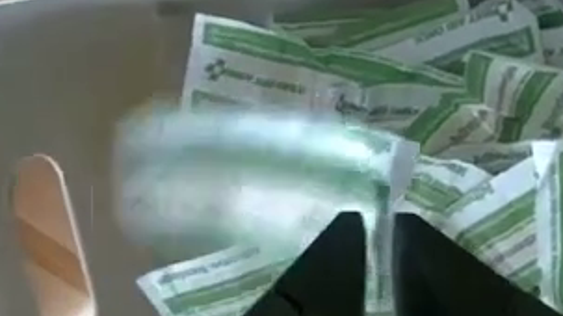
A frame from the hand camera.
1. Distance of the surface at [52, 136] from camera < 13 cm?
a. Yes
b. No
b.
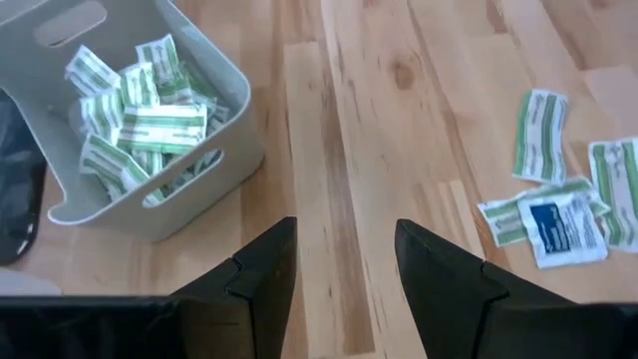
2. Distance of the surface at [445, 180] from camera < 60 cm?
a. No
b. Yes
b.
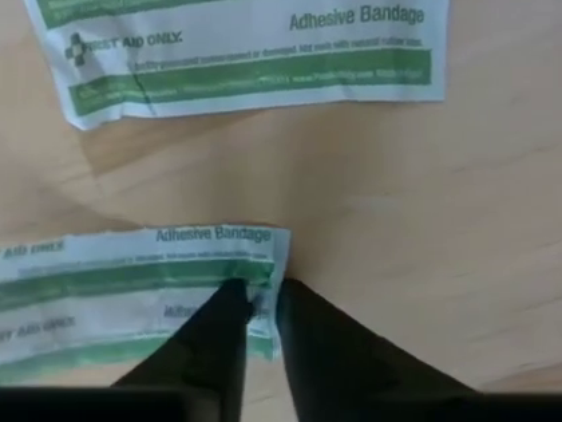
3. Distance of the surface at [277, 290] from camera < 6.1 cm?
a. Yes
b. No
b.
